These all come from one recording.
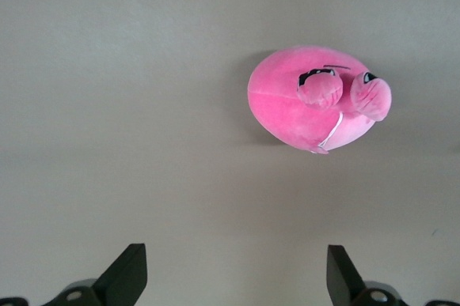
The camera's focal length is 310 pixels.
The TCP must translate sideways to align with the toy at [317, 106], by 7.7 cm right.
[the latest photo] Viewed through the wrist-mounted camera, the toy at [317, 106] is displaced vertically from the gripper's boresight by 9.2 cm up.
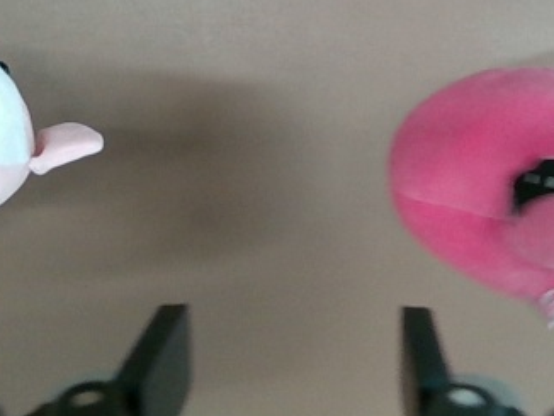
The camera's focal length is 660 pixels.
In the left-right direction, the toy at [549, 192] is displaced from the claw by 12.3 cm right.
